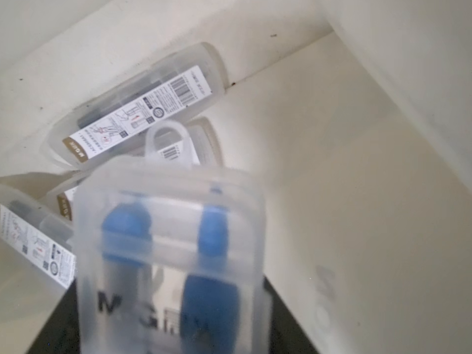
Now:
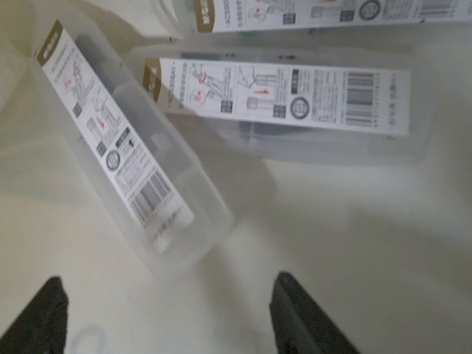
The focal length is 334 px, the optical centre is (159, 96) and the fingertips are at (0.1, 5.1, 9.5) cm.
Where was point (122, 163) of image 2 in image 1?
[59, 267]
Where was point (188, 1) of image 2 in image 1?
[67, 149]
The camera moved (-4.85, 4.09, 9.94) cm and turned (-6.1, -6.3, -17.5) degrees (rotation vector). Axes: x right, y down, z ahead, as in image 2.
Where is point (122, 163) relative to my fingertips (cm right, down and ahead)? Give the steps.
Match in image 1: (59, 267)
Lens distortion: small, but non-square pixels can throw off triangulation
Depth: about 14.2 cm
Right of the camera: about -1.6 cm
Down from the camera: about 2.7 cm
Offset = (right, down, depth) - fingertips = (-1.6, 2.7, 14.2) - (0.1, 5.1, 9.5) = (-1.7, -2.4, 4.7) cm
If I closed now, would that point be between the fingertips? no
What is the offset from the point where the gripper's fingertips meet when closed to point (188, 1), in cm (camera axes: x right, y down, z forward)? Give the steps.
Match in image 1: (67, 149)
Lens distortion: small, but non-square pixels can throw off triangulation
Depth: about 16.4 cm
Right of the camera: about 1.4 cm
Down from the camera: about -4.3 cm
Offset = (right, down, depth) - fingertips = (1.4, -4.3, 16.4) - (0.1, 5.1, 9.5) = (1.3, -9.4, 6.9) cm
If I closed now, would that point be between the fingertips? no
